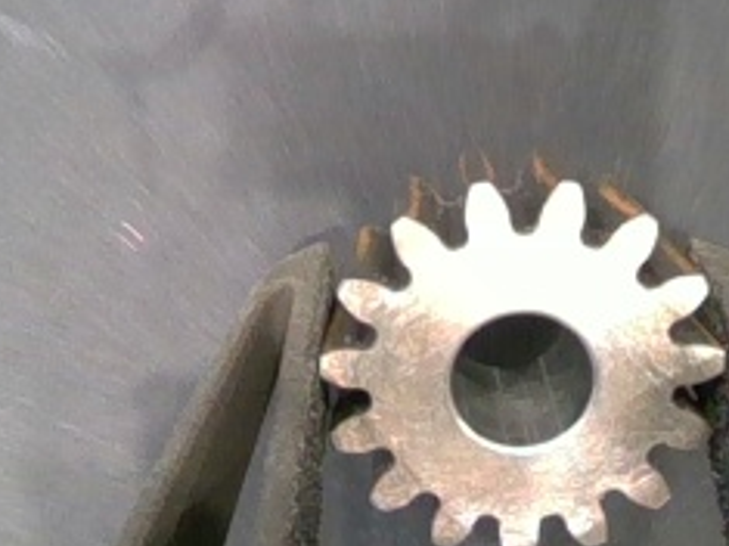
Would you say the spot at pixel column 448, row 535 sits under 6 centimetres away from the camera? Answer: nope
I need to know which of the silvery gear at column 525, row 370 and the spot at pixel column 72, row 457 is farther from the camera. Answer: The more distant is the spot at pixel column 72, row 457.
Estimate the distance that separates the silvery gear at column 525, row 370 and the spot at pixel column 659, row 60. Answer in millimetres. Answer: Just about 46 millimetres.
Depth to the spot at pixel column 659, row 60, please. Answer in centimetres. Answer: Looks like 13.1 centimetres.
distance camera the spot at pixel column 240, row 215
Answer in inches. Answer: I'd say 5.6 inches.
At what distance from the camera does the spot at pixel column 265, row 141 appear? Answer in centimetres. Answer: Depth: 13.9 centimetres.
